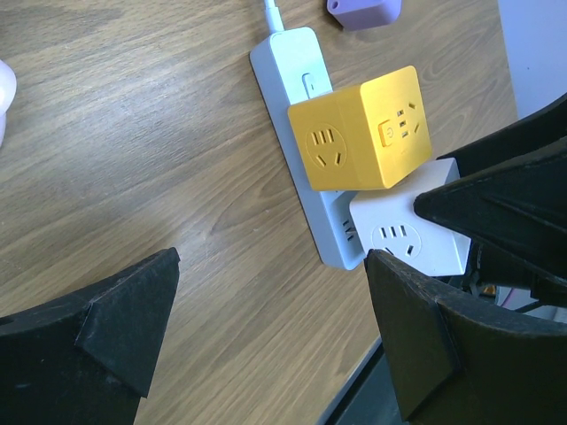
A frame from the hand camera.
forward fingertip travel left to the yellow cube socket:
70 millimeters
left or right from the gripper to the yellow cube socket:
right
